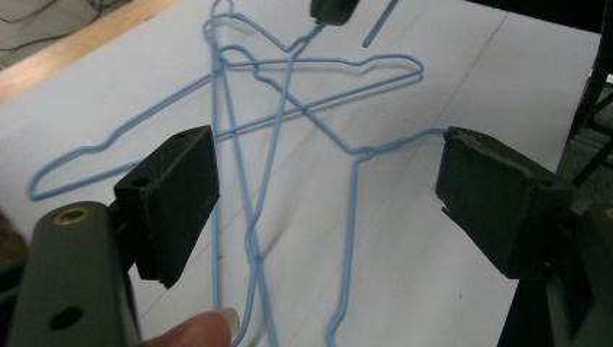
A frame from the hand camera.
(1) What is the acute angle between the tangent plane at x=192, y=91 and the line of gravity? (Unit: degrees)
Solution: 90
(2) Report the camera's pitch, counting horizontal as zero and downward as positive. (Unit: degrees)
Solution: 56
